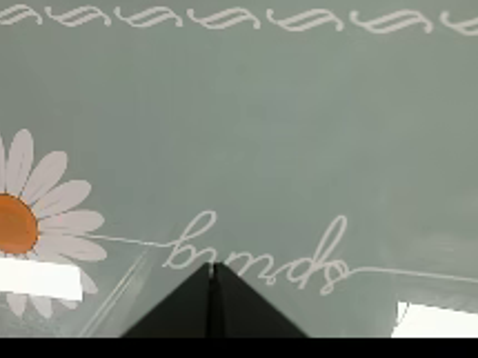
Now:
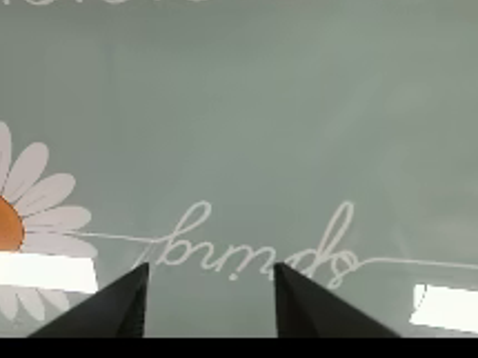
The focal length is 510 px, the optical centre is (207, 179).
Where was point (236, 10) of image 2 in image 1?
[250, 39]
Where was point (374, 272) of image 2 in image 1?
[363, 280]
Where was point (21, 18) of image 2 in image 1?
[51, 36]
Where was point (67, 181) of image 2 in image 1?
[83, 187]
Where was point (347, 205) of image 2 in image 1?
[342, 219]
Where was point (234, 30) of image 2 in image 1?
[247, 56]
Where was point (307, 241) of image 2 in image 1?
[303, 250]
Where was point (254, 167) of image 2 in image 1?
[258, 181]
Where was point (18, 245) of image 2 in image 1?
[32, 245]
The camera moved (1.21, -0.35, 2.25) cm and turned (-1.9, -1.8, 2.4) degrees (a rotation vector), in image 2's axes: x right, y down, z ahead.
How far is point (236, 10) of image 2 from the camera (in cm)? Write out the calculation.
Same point in image 1: (250, 39)
Lens distortion: small
With the camera's turn undone = (250, 39) rotated by (1.9, 1.8, -2.4) degrees = (260, 18)
Disparity in x = 260 - 236 = 24 px
Pixels from centre = 260 - 207 = 53 px
Depth = (focal length * move right - pixels from centre * move ahead) / disparity = (510 * 1.21 - 53 * 2.25) / 24 = (617.1 - 119.25) / 24 = 497.85 / 24 = 20.7 cm
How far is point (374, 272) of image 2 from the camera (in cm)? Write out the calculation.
Same point in image 1: (363, 280)
Lens distortion: small
With the camera's turn undone = (363, 280) rotated by (1.9, 1.8, -2.4) degrees = (384, 257)
Disparity in y = 257 - 272 = -15 px
Pixels from centre = 257 - 179 = 78 px
Depth = (focal length * move down - pixels from centre * move ahead) / disparity = (510 * (-0.35) - 78 * 2.25) / (-15) = (-178.5 - 175.5) / (-15) = -354 / (-15) = 23.6 cm
